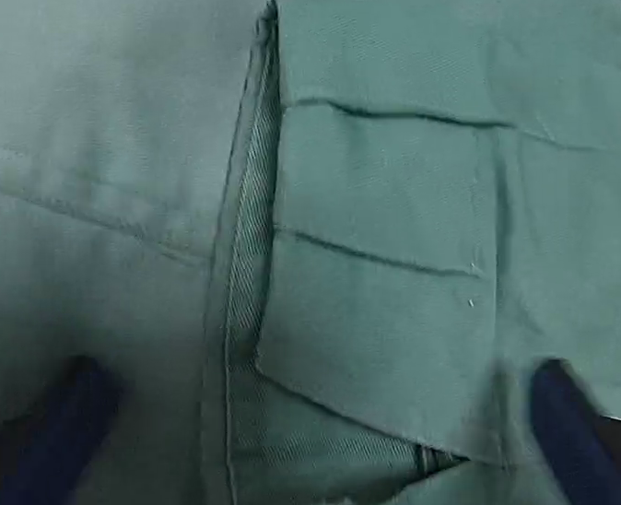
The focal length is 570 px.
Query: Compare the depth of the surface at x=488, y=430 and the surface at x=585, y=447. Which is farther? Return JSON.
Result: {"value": "surface at x=488, y=430"}
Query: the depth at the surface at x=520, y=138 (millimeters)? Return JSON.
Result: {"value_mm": 120}
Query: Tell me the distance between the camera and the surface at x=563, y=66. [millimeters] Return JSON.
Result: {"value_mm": 129}
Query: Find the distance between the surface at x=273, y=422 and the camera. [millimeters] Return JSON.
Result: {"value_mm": 102}
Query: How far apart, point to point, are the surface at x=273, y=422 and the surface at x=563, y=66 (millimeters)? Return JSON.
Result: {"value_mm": 110}
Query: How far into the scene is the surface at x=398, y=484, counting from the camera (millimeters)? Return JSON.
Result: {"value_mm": 107}
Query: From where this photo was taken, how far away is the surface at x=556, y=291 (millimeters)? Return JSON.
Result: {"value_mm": 121}
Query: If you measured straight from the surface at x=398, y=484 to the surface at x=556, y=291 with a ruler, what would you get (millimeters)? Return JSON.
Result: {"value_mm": 56}
